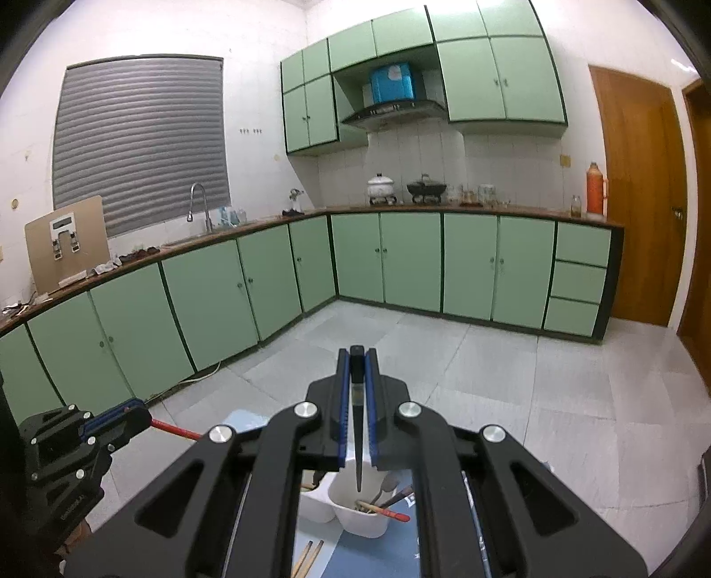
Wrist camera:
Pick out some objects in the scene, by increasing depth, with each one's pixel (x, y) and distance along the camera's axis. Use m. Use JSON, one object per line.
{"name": "white plastic container", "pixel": [342, 492], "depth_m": 0.252}
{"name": "white plastic container", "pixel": [315, 505], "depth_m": 0.257}
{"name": "glass jar", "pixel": [486, 195], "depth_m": 1.522}
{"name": "glass jar", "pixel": [453, 195], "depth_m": 1.669}
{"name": "white pot", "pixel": [379, 186], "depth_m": 2.055}

